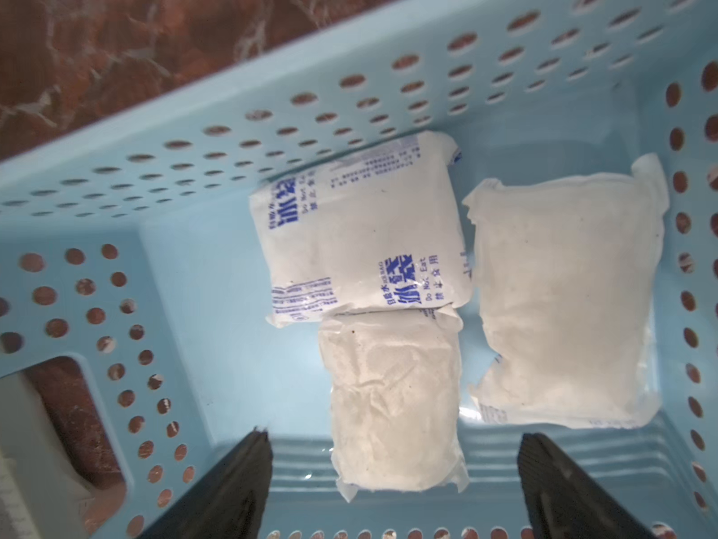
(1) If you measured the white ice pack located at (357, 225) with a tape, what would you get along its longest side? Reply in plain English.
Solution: I'd guess 0.089 m.
